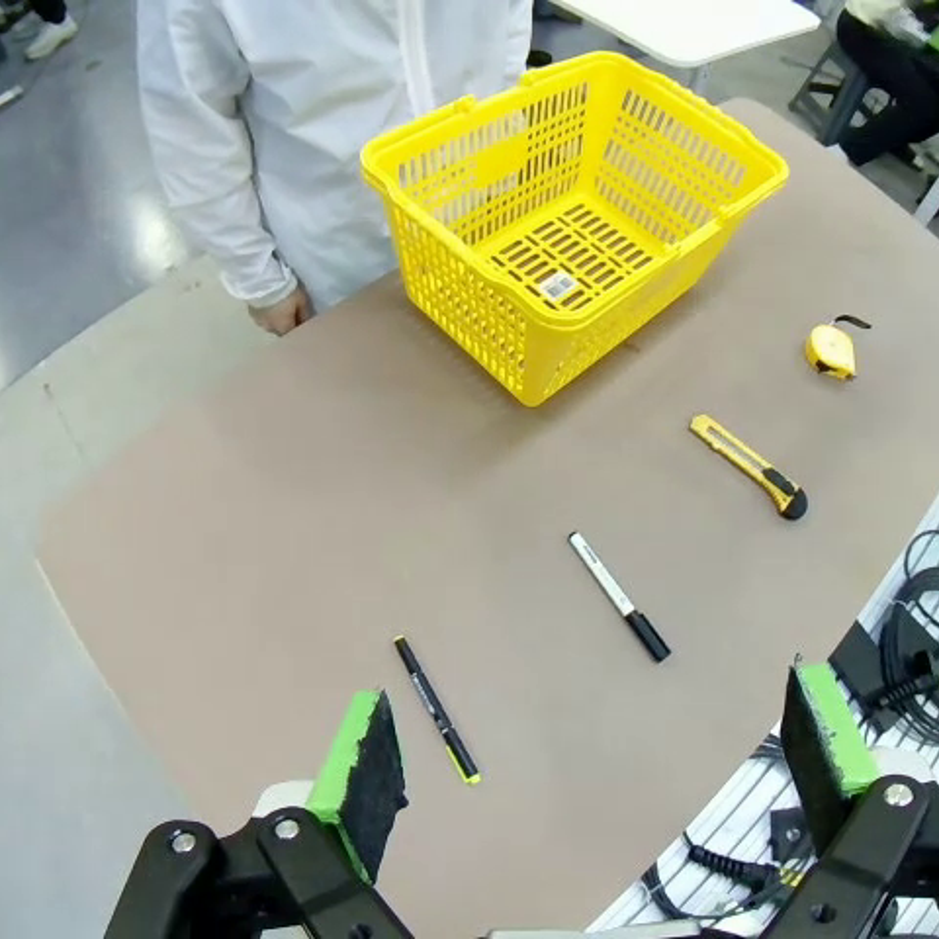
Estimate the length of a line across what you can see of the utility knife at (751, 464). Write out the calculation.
Actual size ≈ 14.8 cm
Opposite edges: (698, 414), (803, 514)
Size in pixels = sqrt((803 - 698)^2 + (514 - 414)^2) = 145 px
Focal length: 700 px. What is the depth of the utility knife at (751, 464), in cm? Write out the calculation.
Distance from the camera = focal length * actual size / size in pixels = 700 * 14.8 / 145 = 71.4 cm
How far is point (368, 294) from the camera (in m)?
0.712
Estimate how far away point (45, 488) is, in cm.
145.7
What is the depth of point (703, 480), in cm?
68.7
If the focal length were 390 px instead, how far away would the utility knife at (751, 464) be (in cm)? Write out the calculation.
Distance from the camera = focal length * actual size / size in pixels = 390 * 14.8 / 145 = 39.8 cm
